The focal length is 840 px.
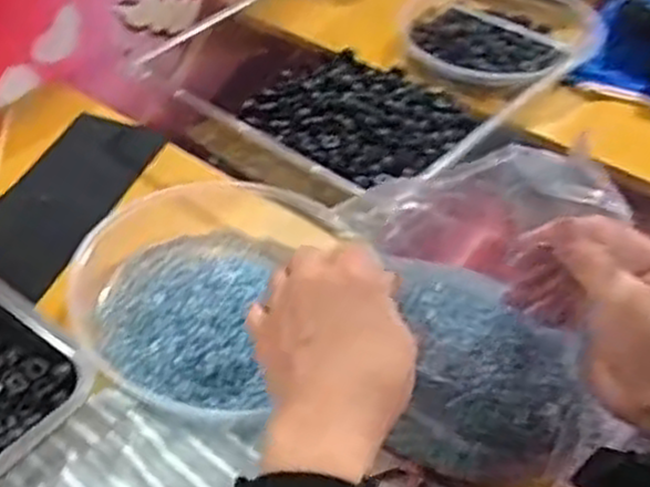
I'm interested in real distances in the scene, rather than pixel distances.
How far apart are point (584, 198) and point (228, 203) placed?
0.307m

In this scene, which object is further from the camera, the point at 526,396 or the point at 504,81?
the point at 504,81

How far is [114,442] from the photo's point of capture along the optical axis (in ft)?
1.787

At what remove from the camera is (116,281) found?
2.163 feet

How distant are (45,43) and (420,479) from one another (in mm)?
567

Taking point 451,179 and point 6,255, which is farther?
point 6,255

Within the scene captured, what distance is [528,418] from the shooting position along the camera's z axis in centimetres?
52.1

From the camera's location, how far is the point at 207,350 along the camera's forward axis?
0.572 m

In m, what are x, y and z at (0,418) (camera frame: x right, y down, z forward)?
(-0.217, 0.119, 0.533)

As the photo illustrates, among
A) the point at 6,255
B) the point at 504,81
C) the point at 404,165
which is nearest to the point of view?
the point at 6,255

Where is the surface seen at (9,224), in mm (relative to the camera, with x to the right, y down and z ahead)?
(-278, -17, 703)

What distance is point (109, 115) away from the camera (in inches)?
32.43

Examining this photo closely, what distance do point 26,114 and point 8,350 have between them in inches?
11.83

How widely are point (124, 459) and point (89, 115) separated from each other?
396 millimetres

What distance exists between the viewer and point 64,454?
0.535 m

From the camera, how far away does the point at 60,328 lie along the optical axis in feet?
1.846

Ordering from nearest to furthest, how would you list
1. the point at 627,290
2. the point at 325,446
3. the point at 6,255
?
the point at 325,446, the point at 627,290, the point at 6,255

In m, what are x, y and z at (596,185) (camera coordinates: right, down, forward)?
(0.139, -0.032, 0.492)

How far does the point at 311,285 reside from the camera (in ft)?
1.467

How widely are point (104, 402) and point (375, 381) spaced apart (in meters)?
0.223

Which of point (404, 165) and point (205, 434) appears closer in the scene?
point (205, 434)

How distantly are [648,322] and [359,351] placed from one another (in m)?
0.159

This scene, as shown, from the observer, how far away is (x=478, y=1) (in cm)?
106.5
